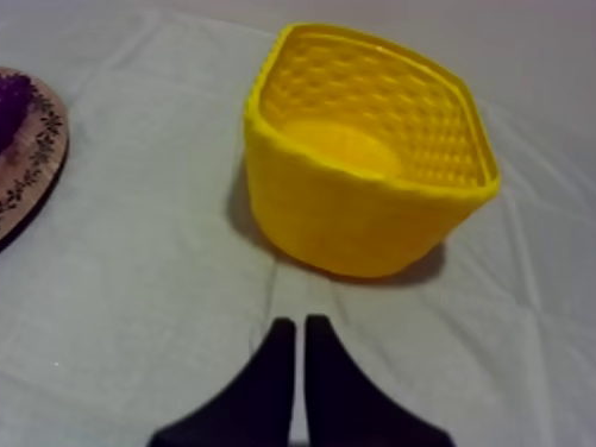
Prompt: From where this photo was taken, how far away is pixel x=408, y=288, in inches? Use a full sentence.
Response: From where the picture was taken, pixel x=408, y=288 is about 13.9 inches away.

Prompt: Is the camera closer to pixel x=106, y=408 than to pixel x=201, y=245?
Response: Yes

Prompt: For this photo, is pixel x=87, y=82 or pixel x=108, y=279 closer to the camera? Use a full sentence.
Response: Between pixel x=87, y=82 and pixel x=108, y=279, the lens is nearest to pixel x=108, y=279.

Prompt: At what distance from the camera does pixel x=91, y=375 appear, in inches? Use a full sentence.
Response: Along the camera's viewing axis, pixel x=91, y=375 is 9.7 inches out.

